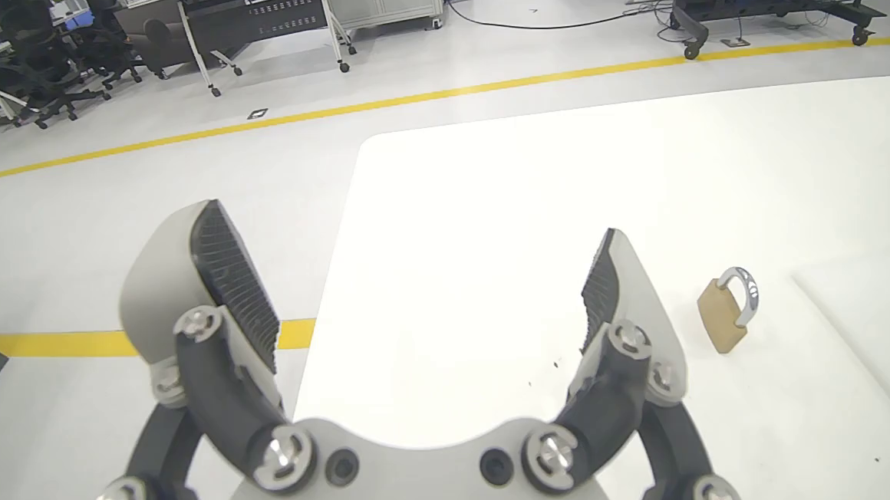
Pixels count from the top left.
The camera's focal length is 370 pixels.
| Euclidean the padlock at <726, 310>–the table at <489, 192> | 24.0 cm |
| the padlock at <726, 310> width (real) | 3.7 cm |
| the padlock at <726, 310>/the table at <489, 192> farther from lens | the table |
